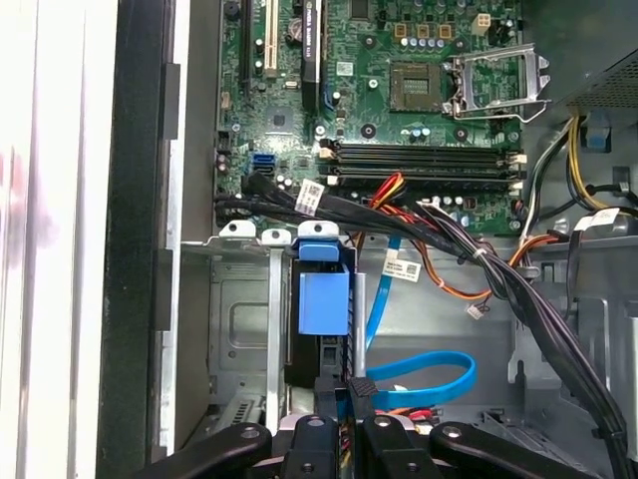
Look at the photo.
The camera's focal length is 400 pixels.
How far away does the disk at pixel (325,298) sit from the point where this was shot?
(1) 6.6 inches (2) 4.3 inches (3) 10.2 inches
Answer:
1
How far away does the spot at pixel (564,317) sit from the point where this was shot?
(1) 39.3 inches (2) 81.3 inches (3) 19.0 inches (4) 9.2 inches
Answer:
4
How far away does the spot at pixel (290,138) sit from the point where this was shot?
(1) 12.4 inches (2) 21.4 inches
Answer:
1
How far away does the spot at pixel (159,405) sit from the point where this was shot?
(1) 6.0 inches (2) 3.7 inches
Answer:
1
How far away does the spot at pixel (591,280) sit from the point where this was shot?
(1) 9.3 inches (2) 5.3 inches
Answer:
1
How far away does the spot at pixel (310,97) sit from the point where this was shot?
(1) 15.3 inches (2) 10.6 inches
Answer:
2
